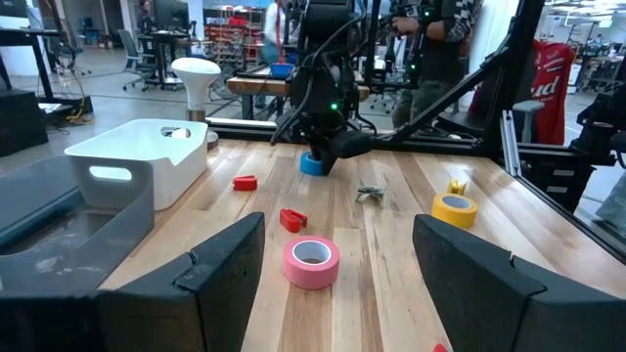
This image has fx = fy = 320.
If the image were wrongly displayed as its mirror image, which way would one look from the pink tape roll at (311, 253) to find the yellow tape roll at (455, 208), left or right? Left.
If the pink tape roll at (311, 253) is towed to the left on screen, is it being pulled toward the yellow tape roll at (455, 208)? No.
